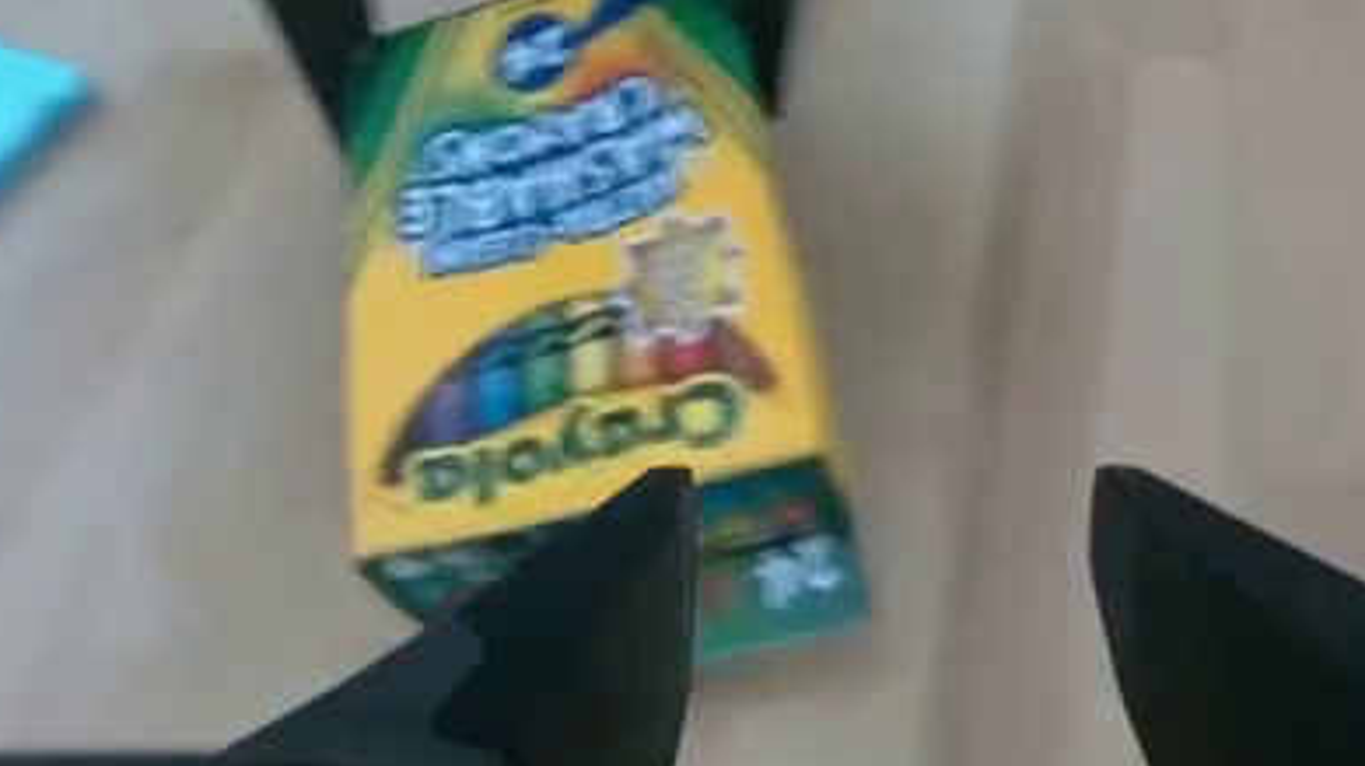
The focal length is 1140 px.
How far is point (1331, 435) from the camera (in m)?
0.19
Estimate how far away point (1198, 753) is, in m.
0.09
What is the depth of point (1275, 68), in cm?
24.2
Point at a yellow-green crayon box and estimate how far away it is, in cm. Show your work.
Position in the image: (582, 348)
Opposite edges: (349, 377), (801, 280)
Apparent size = √((801 − 349)² + (377 − 280)²) = 462 px
Actual size ≈ 6.7 cm
Depth = focal length × actual size / apparent size = 1140 × 6.7 / 462 = 16.5 cm
